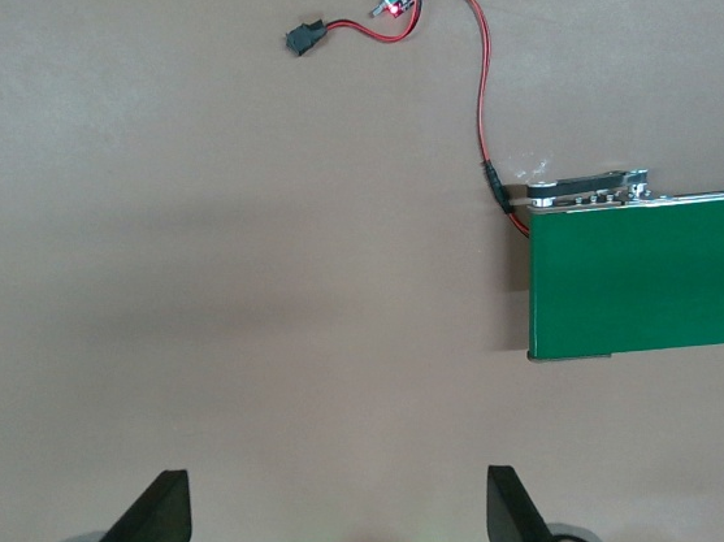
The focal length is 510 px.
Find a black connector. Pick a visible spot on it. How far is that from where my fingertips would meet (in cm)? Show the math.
Where the fingertips would meet: pixel (341, 479), depth ~ 16.4 cm
Black connector: pixel (304, 37), depth ~ 46.4 cm
Ahead = object depth - fingertip depth = 46.4 - 16.4 = 30.0 cm
Right of the fingertips ~ -5.3 cm
Down from the fingertips ~ -29.6 cm
Total distance = sqrt(ahead**2 + right**2 + down**2) = sqrt(30.0**2 + (-5.3)**2 + (-29.6)**2) = 42.5 cm
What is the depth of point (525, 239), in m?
0.54
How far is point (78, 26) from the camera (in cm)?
47.2
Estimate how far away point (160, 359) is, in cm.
58.9
